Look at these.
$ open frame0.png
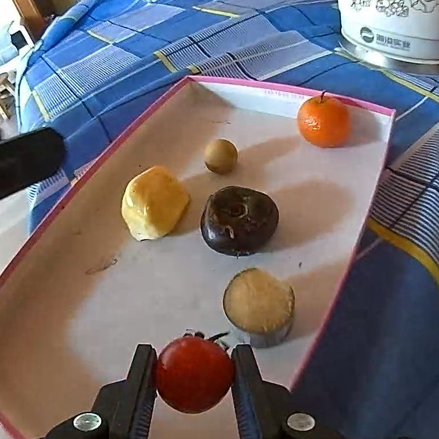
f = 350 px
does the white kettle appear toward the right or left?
Right
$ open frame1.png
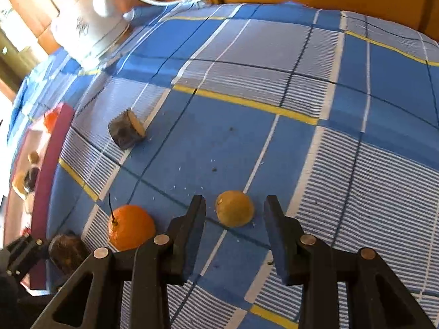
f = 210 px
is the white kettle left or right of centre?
Left
